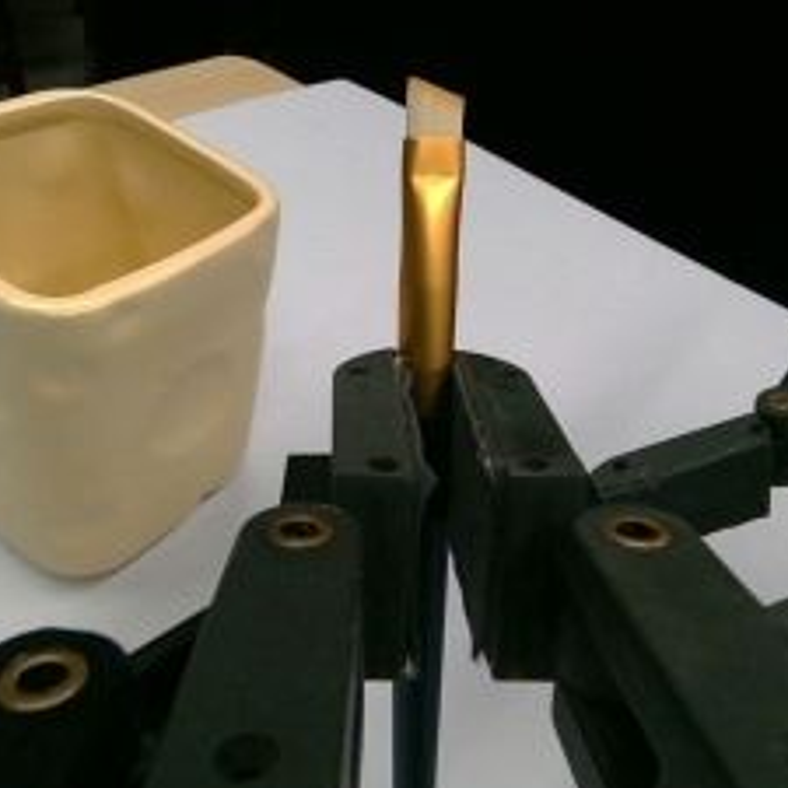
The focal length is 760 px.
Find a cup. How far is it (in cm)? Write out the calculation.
Position in the image: (64, 232)
Opposite edges: (26, 95), (161, 534)
Size in pixels = √((161 - 26)² + (534 - 95)²) = 459 px
Physical size ≈ 13.0 cm
Distance = focal length · physical size / size in pixels = 760 · 13.0 / 459 = 21.5 cm
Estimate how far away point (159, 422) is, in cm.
19.8
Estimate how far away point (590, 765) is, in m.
0.073
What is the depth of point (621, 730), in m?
0.072
